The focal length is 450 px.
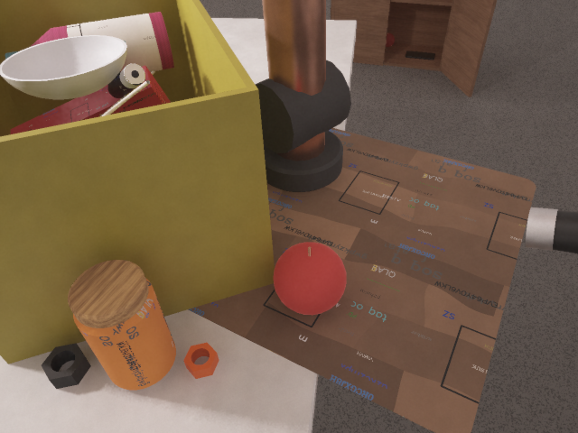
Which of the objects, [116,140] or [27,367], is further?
[27,367]

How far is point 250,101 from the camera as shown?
328mm

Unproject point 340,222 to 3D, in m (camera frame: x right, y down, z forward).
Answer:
(0.061, 0.007, 0.537)

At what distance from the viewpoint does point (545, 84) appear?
6.853 feet

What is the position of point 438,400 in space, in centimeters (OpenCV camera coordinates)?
(12.5, 15.3, 37.7)

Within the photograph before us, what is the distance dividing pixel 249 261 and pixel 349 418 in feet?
2.38

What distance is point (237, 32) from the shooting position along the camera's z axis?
977mm

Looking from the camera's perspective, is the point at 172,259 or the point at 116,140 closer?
the point at 116,140

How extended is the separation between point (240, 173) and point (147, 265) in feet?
0.39

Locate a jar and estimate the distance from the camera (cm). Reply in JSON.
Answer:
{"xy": [123, 323], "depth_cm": 33.3}

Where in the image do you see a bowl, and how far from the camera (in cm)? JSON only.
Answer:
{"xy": [64, 64], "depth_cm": 50.6}

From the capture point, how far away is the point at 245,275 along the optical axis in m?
0.45

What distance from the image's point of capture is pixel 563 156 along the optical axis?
1685 millimetres

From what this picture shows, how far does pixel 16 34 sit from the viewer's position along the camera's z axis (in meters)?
0.57

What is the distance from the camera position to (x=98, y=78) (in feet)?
1.44

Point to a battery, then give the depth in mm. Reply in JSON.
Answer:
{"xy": [126, 80], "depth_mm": 443}

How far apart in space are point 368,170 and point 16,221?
419 millimetres

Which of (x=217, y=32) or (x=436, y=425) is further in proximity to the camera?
(x=217, y=32)

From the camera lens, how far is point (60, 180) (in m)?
0.32

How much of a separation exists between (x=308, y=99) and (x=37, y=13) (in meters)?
0.36

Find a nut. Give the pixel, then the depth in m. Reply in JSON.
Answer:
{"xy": [204, 367], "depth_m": 0.392}
